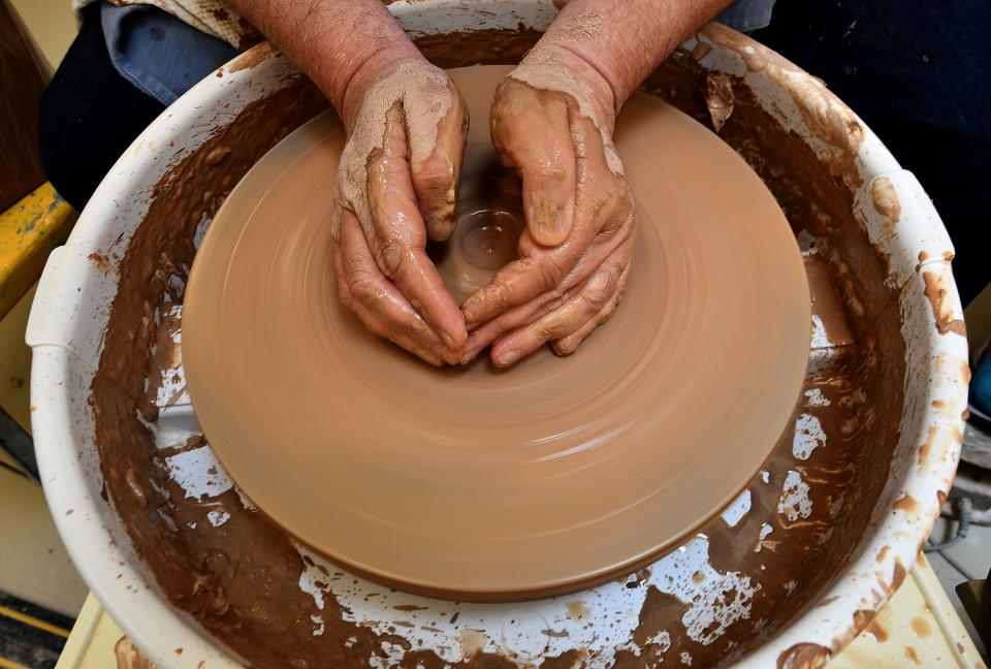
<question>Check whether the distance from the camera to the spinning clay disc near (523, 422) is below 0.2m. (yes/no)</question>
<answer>No.</answer>
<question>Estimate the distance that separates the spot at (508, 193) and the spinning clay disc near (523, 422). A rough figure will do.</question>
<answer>0.16m.</answer>
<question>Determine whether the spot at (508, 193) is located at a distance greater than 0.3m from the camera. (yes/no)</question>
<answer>Yes.</answer>
